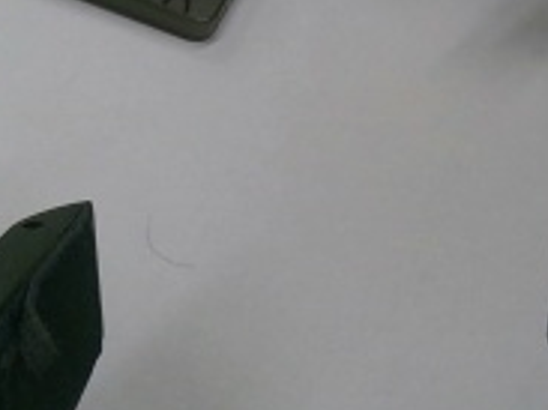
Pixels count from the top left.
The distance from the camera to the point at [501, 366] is 8 inches.
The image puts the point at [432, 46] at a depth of 13 inches.
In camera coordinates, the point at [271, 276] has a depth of 8 inches.
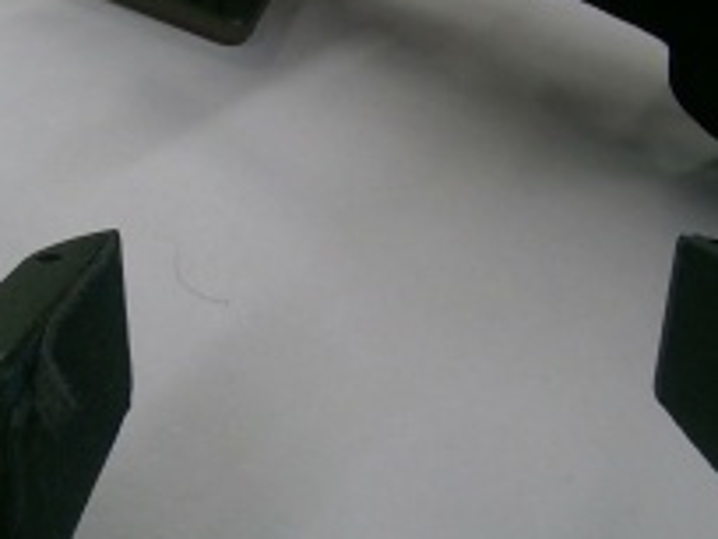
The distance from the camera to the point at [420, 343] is 8 inches.
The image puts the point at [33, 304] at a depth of 3 inches.
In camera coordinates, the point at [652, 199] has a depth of 12 inches.
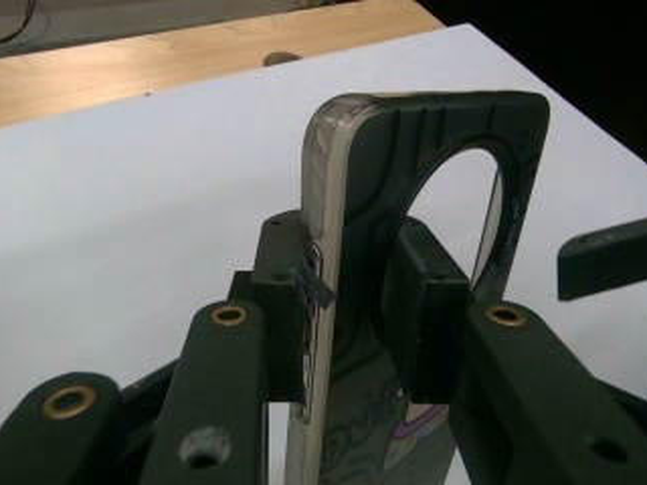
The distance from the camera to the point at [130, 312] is 9 inches.
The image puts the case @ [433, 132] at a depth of 3 inches.
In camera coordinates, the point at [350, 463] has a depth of 4 inches.
